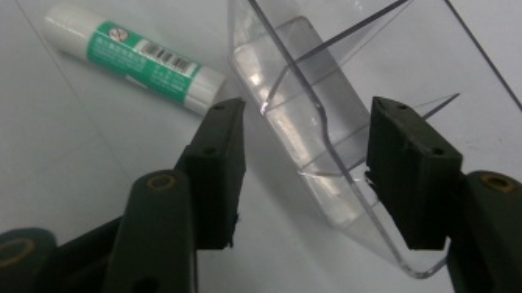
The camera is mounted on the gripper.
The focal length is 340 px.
Q: Estimate the glue stick's real width, not how big it looks in the image.
A: 0.02 meters
Q: So how far away from us is the glue stick in this picture?
A: 0.17 meters
Q: What's the span of the glue stick along its longest direction?
A: 0.10 meters
